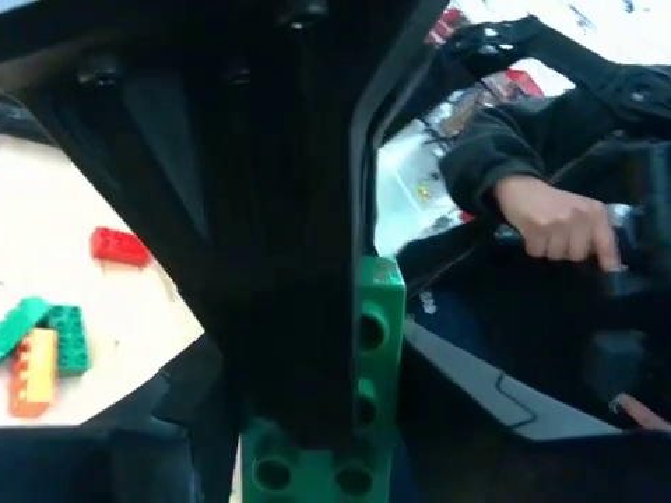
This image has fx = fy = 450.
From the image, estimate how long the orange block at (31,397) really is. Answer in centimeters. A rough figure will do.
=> 7 cm.
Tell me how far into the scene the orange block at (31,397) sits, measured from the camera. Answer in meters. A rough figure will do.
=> About 0.35 m from the camera.
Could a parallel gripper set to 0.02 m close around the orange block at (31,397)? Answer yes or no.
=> no
